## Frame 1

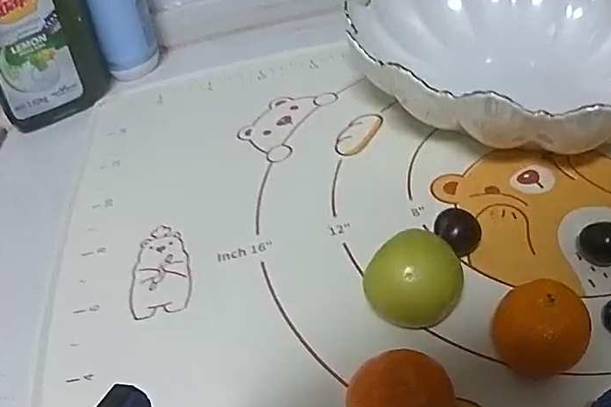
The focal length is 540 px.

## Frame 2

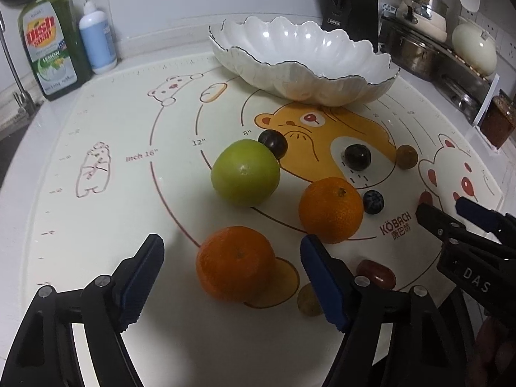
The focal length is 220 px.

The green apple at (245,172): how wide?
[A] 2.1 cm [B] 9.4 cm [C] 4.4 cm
[C] 4.4 cm
